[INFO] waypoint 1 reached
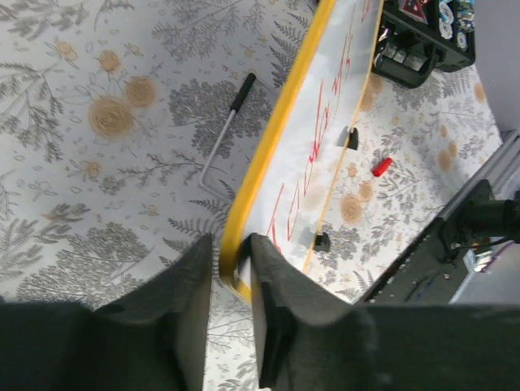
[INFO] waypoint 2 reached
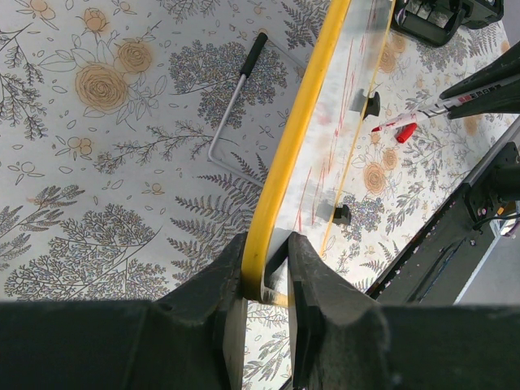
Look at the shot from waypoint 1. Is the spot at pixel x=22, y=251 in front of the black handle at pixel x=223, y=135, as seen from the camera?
Yes
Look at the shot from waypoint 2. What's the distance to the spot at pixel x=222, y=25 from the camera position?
It's about 352 mm away.
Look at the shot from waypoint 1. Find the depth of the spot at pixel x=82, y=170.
It's roughly 299 mm from the lens.
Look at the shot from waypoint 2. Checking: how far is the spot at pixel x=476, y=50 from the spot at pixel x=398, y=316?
723 mm or so.
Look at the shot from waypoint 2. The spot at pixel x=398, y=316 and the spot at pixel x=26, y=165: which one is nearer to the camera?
The spot at pixel x=398, y=316 is closer to the camera.
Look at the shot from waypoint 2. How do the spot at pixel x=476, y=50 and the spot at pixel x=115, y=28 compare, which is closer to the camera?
The spot at pixel x=115, y=28 is closest.
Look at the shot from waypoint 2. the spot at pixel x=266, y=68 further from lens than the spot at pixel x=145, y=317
Yes
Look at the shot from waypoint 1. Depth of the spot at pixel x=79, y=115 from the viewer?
302 mm.
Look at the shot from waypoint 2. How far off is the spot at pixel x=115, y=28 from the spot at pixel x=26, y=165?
About 136 mm.
